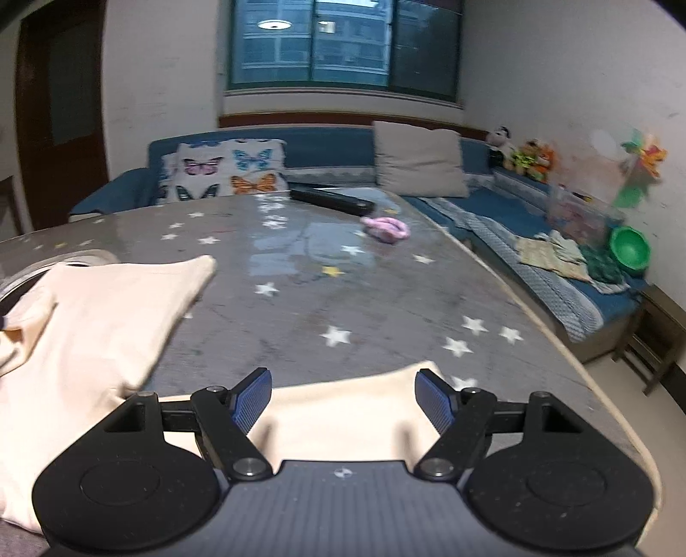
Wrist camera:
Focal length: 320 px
Operator: What's the z-distance of the surface at <505, 147> from the camera in meters?
Robot: 1.90
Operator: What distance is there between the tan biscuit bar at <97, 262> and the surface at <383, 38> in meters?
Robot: not in this picture
Operator: Measure the straight-line distance from the surface at <74, 256> to the black bar at <332, 199>. I need it in meters.
Robot: 0.44
